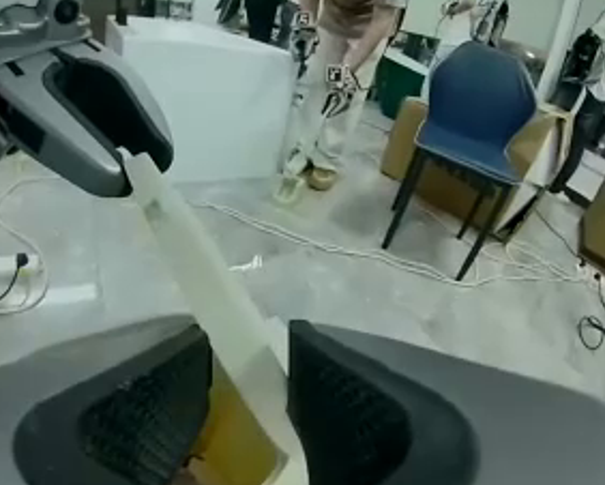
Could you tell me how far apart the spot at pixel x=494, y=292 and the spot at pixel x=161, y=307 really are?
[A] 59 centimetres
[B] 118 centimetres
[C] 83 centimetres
B
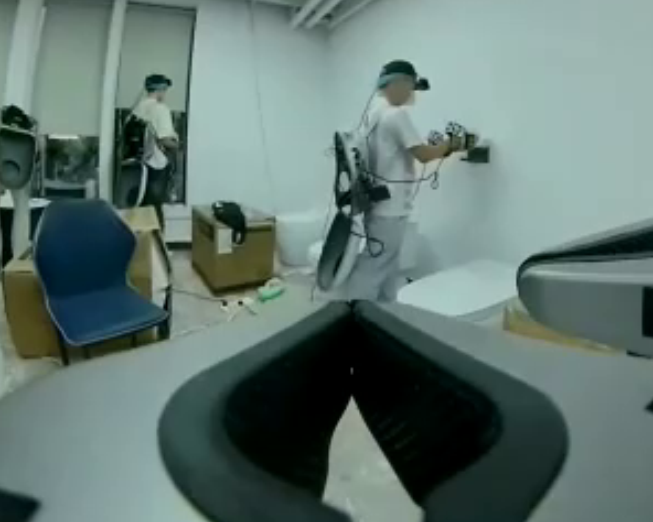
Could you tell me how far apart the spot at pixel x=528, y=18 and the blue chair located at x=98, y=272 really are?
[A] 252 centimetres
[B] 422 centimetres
A
